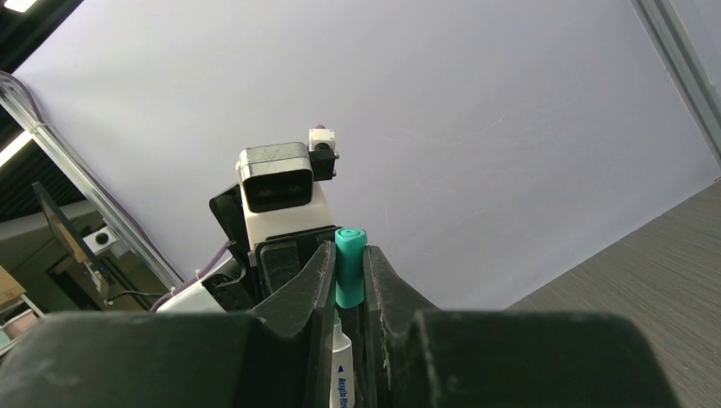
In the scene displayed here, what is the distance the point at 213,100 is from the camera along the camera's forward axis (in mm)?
686

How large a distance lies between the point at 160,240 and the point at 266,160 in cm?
65.7

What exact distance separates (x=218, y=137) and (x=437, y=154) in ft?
1.368

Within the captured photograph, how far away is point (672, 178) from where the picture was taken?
0.681 metres

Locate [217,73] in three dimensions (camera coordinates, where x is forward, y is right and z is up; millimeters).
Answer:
(674, -255, 249)

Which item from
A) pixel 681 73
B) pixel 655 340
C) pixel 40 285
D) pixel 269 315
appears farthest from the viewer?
pixel 40 285

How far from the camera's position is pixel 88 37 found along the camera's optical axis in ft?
2.198

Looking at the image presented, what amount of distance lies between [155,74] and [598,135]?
82.8 cm

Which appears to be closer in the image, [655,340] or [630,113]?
[655,340]

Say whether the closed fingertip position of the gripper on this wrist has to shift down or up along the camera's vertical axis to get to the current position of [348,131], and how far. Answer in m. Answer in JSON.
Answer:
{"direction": "up", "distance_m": 0.163}

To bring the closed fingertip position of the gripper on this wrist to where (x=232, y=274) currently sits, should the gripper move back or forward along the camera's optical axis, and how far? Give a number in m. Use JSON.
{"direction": "forward", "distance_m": 0.198}

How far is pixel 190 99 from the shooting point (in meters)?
0.687

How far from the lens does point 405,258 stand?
29.37 inches

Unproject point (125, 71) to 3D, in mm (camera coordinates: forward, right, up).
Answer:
(681, -431, 256)

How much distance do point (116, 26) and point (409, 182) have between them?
1.996 feet

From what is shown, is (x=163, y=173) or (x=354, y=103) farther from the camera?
(x=163, y=173)

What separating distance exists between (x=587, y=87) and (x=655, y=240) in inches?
11.23

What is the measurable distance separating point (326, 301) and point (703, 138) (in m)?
0.867

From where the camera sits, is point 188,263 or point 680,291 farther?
point 188,263

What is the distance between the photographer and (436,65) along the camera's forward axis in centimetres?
65.4

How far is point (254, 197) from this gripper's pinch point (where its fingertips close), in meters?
0.099

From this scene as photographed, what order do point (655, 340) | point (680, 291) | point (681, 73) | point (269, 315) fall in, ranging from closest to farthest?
point (269, 315)
point (655, 340)
point (680, 291)
point (681, 73)

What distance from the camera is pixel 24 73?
2.274ft

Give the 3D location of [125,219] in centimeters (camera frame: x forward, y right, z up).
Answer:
(73.4, -46.4, -2.2)

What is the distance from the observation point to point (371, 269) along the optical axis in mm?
112

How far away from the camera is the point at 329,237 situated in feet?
0.761

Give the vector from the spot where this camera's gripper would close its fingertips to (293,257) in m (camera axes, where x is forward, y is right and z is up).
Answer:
(0.071, -0.034, -0.012)
